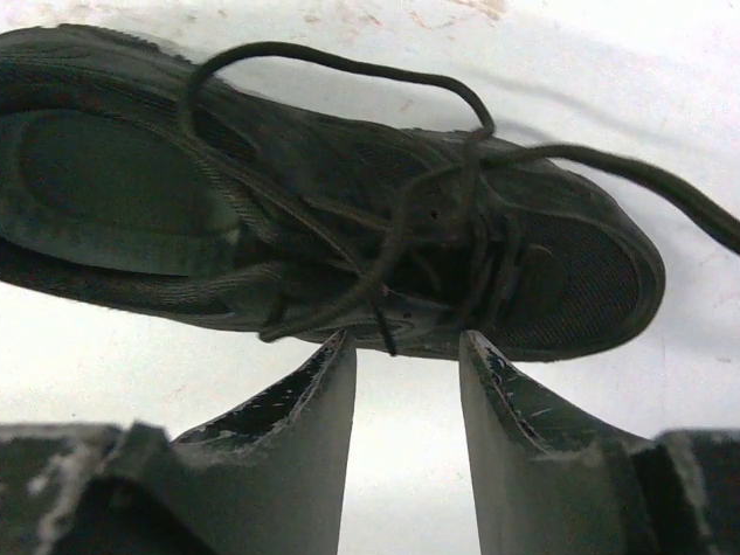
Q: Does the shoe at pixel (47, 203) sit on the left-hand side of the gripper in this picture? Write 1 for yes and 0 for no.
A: 1
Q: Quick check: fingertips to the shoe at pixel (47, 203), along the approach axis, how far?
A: 2.8 cm
